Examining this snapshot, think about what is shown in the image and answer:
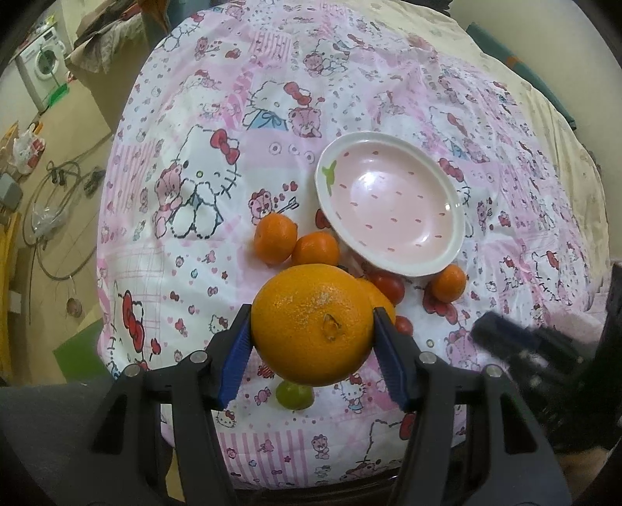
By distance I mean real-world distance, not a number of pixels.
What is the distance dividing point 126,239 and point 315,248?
205 mm

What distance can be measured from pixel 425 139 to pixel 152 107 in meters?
0.43

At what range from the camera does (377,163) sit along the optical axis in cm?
30.0

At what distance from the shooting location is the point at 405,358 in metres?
0.07

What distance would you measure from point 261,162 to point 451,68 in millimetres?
689

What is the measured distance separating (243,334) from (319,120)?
11.61 inches

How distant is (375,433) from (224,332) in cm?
18.4

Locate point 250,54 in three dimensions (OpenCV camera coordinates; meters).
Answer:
(-0.111, -0.350, 0.313)

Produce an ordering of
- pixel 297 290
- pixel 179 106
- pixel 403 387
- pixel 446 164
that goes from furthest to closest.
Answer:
pixel 446 164
pixel 179 106
pixel 297 290
pixel 403 387

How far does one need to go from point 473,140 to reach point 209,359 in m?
0.52

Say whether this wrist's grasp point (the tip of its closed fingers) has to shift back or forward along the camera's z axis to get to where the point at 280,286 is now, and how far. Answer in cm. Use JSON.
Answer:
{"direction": "back", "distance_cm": 2.8}

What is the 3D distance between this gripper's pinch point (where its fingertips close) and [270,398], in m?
0.11

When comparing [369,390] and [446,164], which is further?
[446,164]

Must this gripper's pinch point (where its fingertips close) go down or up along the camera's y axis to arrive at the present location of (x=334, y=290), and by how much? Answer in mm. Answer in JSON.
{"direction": "up", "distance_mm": 18}

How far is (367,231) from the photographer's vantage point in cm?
26.1

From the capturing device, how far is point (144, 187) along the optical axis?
0.22 m

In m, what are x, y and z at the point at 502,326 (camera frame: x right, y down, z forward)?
(0.144, 0.058, 0.133)

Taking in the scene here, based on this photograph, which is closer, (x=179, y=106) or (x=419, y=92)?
(x=179, y=106)

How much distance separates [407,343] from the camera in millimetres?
84

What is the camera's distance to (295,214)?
24.3 centimetres

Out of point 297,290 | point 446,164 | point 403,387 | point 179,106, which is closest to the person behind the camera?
point 403,387

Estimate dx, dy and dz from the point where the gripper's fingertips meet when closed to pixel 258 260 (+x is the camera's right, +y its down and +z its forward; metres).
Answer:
(-0.050, -0.025, 0.087)

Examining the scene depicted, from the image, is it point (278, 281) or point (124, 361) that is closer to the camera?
point (278, 281)

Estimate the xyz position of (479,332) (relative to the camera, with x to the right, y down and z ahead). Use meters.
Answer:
(0.126, 0.062, 0.140)

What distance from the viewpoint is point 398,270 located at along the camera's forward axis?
218 mm

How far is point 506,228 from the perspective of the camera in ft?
1.02

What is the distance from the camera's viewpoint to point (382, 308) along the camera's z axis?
0.371 ft
